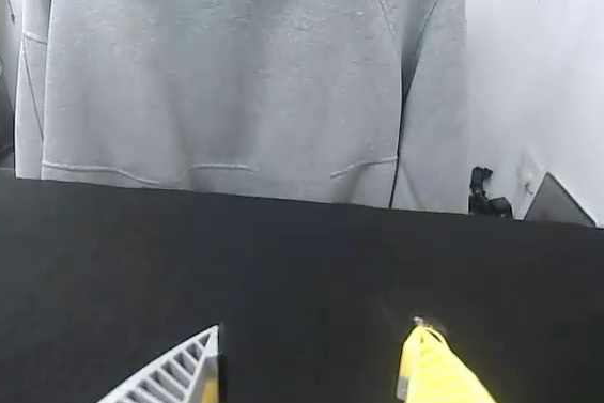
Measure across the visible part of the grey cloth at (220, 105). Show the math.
Physical size ≈ 46.2 cm
Endpoints: (17, 105), (465, 105)
Size in pixels = 465 - 17 = 448 px
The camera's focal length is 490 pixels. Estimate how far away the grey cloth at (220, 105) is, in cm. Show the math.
Depth = focal length * physical size / size in pixels = 490 * 46.2 / 448 = 50.5 cm
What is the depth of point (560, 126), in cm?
108.2
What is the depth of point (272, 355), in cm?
34.1
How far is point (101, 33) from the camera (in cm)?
46.2
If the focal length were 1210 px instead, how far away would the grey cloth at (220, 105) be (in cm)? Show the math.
Depth = focal length * physical size / size in pixels = 1210 * 46.2 / 448 = 124.8 cm
